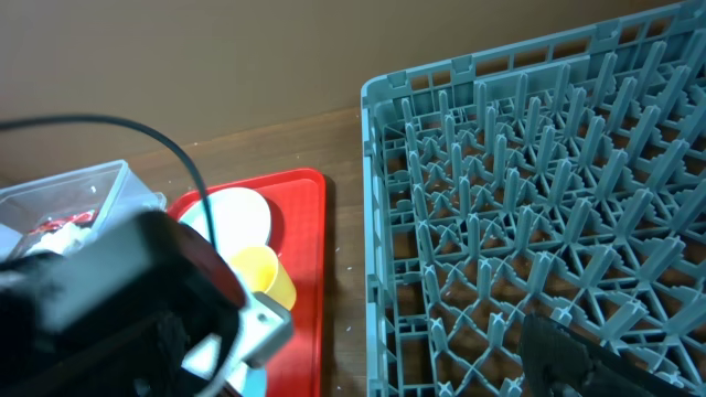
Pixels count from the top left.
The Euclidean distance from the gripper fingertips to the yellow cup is 35 centimeters.
